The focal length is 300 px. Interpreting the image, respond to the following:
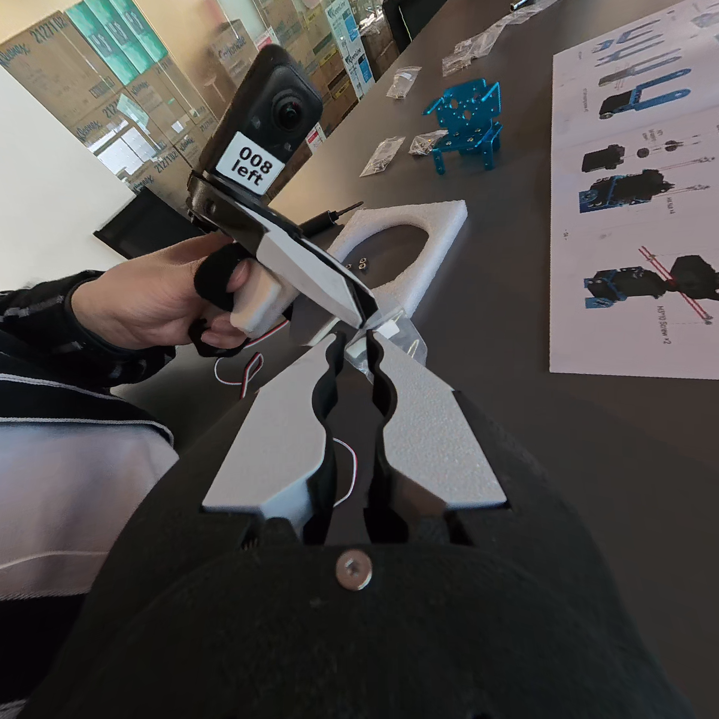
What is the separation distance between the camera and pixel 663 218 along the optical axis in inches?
6.91

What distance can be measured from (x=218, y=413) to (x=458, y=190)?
29.1 centimetres

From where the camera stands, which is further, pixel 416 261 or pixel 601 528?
pixel 416 261

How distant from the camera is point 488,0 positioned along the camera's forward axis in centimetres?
56.4

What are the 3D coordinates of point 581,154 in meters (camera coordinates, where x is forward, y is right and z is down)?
(0.231, 0.170, -0.156)

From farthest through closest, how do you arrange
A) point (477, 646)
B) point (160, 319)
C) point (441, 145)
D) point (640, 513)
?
1. point (441, 145)
2. point (160, 319)
3. point (640, 513)
4. point (477, 646)

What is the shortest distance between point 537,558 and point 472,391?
0.393ft

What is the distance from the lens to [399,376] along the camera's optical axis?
10.2cm

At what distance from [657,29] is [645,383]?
0.38 metres

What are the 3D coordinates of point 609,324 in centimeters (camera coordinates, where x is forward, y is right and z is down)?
(15.7, 13.0, -1.8)

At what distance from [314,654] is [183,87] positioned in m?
3.04

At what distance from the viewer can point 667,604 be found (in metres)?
0.10

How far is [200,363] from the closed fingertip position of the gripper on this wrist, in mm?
228

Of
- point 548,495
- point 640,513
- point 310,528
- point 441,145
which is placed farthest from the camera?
point 441,145

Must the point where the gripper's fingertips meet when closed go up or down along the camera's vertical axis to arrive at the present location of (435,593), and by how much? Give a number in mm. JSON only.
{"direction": "down", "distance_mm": 50}

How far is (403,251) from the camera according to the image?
265 millimetres

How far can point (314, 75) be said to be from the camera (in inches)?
110.27

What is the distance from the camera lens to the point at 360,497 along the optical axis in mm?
164

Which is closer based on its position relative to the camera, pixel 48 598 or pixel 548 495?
pixel 548 495

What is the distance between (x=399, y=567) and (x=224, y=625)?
2.7 centimetres

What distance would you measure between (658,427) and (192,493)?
173 millimetres

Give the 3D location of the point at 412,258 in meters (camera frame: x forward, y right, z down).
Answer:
(0.255, 0.044, -0.085)

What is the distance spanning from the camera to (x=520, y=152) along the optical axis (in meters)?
0.27

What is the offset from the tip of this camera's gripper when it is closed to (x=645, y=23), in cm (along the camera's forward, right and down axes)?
(14.2, 28.2, -31.6)

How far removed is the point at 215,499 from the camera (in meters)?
0.07

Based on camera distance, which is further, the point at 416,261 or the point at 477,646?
the point at 416,261

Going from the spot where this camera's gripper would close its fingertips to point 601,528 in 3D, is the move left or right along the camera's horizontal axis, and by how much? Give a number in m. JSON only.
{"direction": "right", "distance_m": 0.096}
